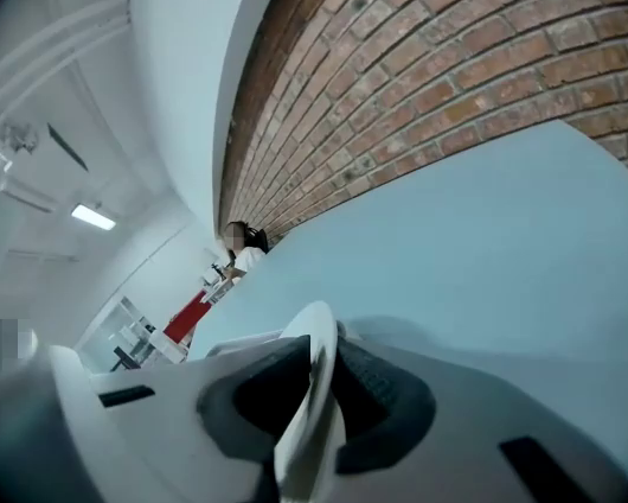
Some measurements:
Input: Say the depth of pixel x=167, y=272. Answer in metres.
Output: 3.30 metres.
Input: If I'm looking through this camera, how far away is pixel x=337, y=201 (metres)?
Output: 0.77 metres.
Input: Verify: pixel x=168, y=184 has smaller depth from the camera than pixel x=344, y=188. Answer yes or no.
Output: No.
Input: Which object, pixel x=219, y=233 or pixel x=377, y=96, has more distance to the camera?
Output: Pixel x=219, y=233.
Input: What is the depth value of pixel x=198, y=223 (metres)?
Output: 3.65 metres.
